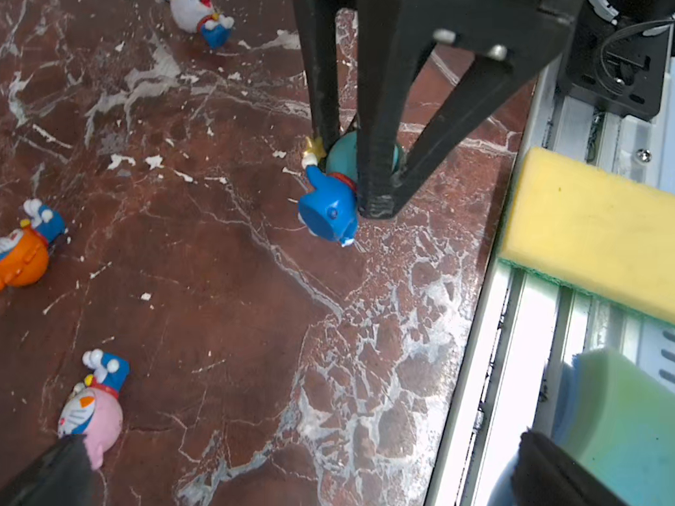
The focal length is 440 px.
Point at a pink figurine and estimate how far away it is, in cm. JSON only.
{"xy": [91, 417], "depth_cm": 20.5}
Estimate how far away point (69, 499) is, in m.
0.087
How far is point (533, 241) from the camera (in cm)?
25.6
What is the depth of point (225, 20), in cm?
30.9
